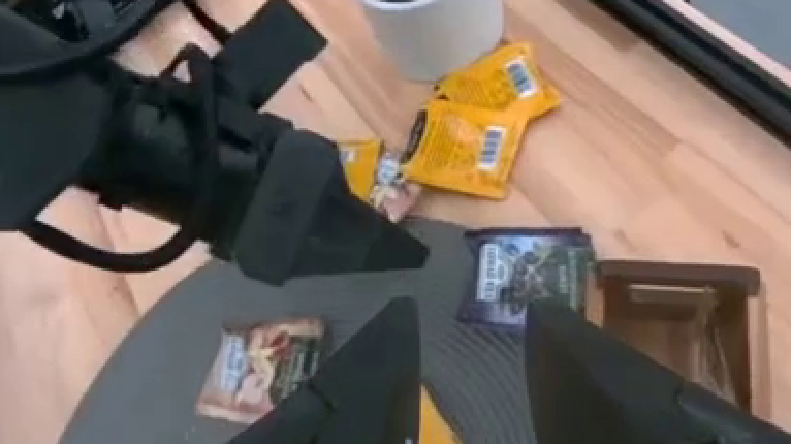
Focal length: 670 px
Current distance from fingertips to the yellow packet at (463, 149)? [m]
About 0.332 m from the yellow packet at (463, 149).
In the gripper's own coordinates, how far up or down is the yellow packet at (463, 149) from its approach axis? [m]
Move the gripper 0.059 m down.
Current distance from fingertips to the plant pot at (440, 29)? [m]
About 0.361 m from the plant pot at (440, 29).
